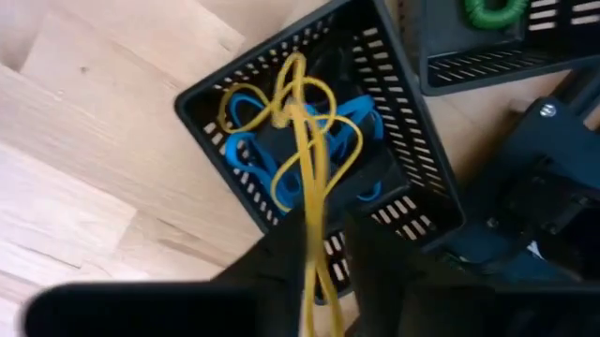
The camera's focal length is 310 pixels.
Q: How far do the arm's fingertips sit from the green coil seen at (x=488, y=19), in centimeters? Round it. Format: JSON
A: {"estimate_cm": 18}
